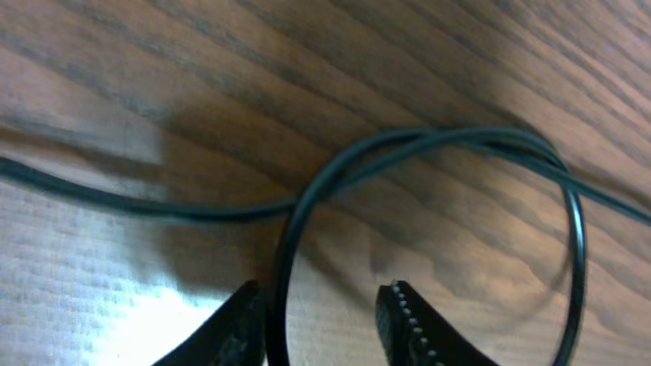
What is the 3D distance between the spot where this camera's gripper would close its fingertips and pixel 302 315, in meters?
0.01

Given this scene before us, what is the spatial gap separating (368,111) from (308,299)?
6.1 centimetres

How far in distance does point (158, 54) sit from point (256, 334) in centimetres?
7.2

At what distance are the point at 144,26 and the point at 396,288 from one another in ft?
0.29

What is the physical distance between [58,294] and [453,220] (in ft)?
0.38

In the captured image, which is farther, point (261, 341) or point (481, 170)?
point (481, 170)

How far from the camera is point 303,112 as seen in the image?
8.9 centimetres

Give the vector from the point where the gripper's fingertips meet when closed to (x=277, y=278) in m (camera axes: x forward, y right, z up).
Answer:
(0.002, -0.014, 0.006)

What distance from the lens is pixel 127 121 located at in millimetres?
79

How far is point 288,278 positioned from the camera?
9.8 centimetres

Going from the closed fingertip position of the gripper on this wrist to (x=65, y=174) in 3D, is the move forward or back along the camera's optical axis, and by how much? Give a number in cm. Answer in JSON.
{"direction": "back", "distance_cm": 1.7}

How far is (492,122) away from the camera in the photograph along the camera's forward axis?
105mm

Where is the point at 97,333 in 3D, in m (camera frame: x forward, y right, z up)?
(0.090, -0.064, -0.042)

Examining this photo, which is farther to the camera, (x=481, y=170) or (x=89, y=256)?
(x=481, y=170)

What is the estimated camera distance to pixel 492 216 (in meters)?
0.12

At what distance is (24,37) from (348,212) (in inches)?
3.42

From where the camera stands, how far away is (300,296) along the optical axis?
10.3cm

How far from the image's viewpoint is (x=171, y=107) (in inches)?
3.18

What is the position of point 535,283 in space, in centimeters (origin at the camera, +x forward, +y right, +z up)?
(12.9, 8.2, -3.9)

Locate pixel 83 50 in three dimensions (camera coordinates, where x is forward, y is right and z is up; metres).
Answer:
(0.073, -0.055, 0.030)

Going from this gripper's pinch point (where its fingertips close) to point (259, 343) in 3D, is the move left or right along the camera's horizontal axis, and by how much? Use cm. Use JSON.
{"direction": "left", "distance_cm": 1.7}

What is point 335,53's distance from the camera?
3.44 inches

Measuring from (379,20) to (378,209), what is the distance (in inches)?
2.12

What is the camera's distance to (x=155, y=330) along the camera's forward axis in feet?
0.31
